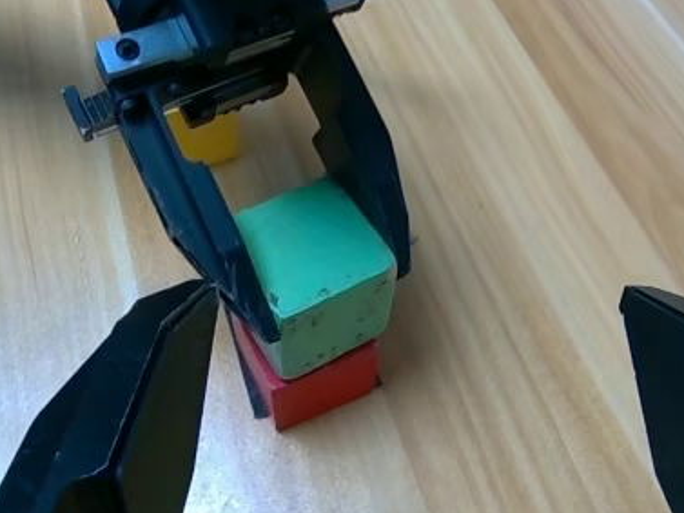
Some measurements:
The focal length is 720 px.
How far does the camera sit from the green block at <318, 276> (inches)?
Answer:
8.3
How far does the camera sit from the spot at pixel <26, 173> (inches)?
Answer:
13.1
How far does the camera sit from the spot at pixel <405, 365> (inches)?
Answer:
10.9
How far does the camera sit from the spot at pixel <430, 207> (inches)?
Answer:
12.6
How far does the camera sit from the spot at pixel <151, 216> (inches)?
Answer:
12.5
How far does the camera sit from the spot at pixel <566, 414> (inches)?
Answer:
10.4
